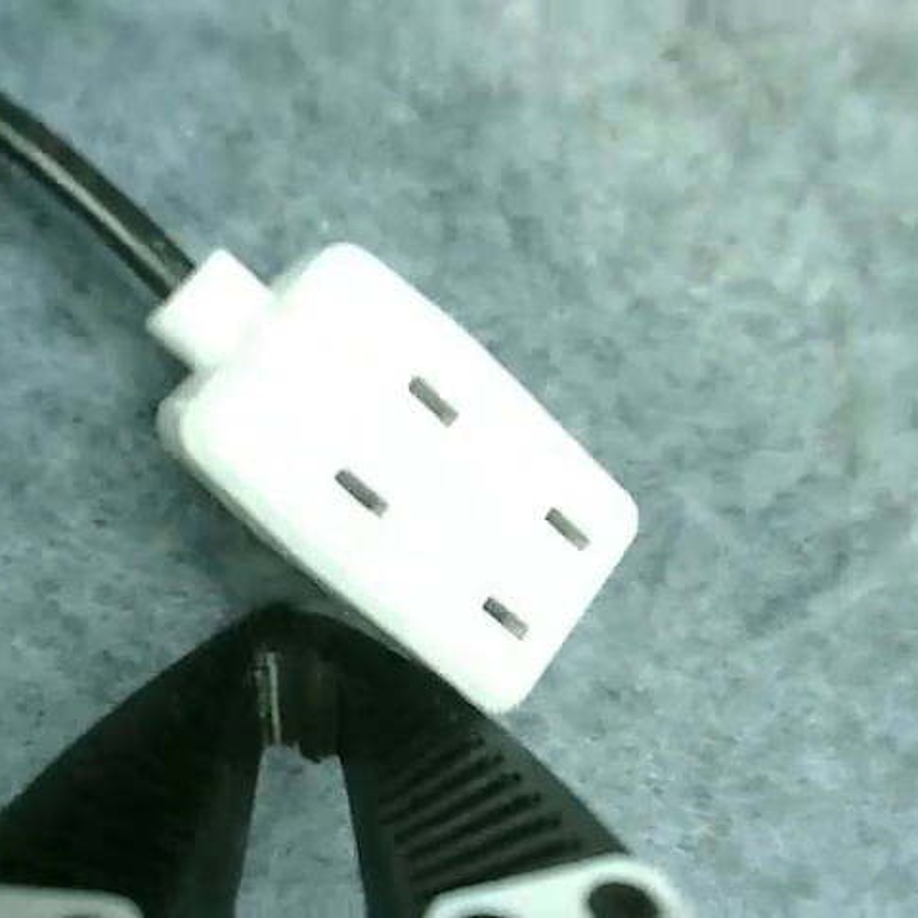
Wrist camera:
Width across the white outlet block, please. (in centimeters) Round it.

roughly 3 centimetres

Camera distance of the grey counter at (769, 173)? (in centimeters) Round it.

roughly 10 centimetres

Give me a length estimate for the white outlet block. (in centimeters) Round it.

roughly 5 centimetres

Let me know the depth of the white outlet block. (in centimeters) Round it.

roughly 8 centimetres

